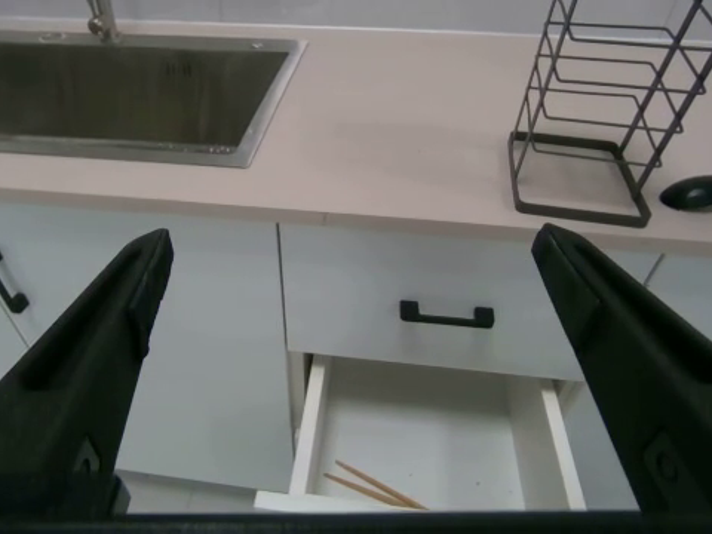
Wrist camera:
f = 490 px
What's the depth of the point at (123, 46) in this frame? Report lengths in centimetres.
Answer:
78.4
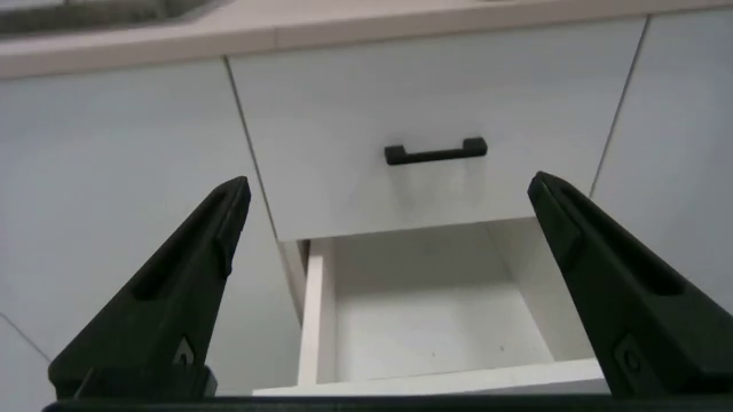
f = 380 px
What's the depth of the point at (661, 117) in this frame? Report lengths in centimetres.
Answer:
38.1
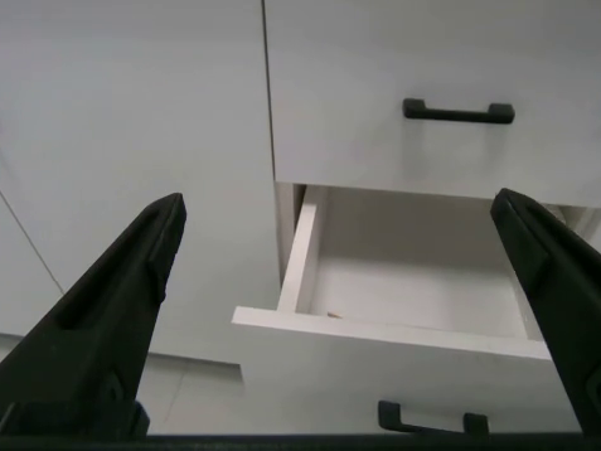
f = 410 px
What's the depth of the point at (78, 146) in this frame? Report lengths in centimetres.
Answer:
47.8
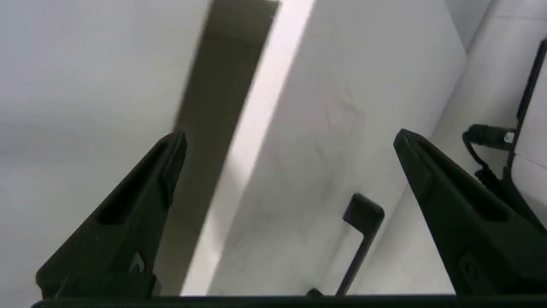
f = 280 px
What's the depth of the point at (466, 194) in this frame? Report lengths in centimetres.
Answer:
8.9
